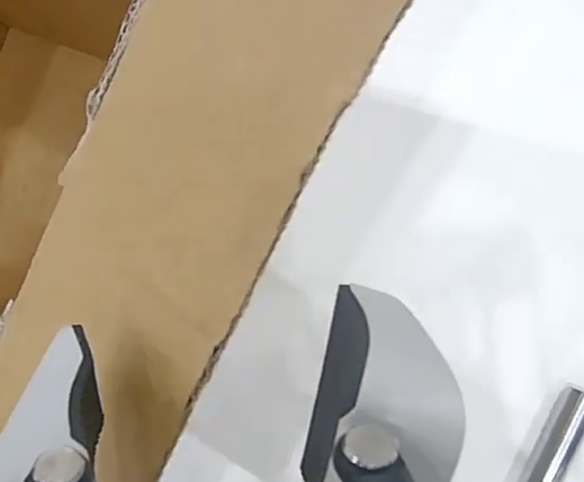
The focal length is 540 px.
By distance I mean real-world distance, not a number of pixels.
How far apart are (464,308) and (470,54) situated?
14.5cm

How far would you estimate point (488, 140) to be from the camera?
1.033ft

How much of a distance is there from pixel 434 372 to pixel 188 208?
9.5cm

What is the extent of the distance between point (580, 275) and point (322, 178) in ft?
0.489

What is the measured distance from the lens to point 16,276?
0.407 meters

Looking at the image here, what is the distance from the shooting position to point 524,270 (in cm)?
29.4

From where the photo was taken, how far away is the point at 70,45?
1.383ft

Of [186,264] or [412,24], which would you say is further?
[412,24]

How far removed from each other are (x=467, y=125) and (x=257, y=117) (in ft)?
0.637

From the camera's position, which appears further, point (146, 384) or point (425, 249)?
point (425, 249)

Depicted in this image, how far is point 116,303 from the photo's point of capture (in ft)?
0.560

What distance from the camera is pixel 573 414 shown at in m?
0.259

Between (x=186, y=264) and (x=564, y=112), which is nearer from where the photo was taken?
(x=186, y=264)

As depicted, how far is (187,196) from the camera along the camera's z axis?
0.547 ft

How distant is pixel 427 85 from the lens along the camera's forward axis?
332 millimetres

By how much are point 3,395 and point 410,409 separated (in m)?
0.163

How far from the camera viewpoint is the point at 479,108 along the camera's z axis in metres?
0.320

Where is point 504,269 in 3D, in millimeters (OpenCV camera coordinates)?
(110, 19, 297)

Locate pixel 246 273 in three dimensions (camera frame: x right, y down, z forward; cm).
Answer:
(-1.3, 1.1, 14.8)

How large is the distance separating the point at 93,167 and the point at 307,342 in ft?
0.581

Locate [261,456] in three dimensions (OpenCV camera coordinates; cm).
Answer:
(-2.0, 13.4, 31.6)
